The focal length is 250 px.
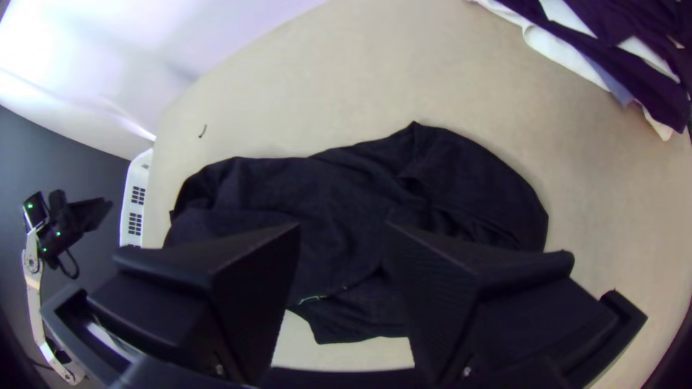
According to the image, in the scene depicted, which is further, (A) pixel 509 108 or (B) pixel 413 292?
(A) pixel 509 108

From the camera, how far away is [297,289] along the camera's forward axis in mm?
238

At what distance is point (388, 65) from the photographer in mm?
276

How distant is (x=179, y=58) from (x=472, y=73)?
75.9cm

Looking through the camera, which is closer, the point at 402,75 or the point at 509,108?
the point at 509,108

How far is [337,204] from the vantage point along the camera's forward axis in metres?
0.244

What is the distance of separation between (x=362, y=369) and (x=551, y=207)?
0.798 ft

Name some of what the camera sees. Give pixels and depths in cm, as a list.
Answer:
- dark cloth (339, 195): 24.6 cm

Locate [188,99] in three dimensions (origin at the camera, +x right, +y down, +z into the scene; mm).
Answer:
(-436, -183, 566)

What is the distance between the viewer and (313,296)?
227 millimetres

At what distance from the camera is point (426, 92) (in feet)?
0.804

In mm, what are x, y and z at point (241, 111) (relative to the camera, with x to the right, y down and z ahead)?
(-183, -94, 398)

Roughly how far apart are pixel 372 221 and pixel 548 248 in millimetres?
167

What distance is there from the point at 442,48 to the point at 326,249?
9.96 inches

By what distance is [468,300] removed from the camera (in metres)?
0.043

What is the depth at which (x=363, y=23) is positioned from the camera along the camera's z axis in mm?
315

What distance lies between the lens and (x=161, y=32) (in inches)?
18.04

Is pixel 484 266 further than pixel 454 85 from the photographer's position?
No
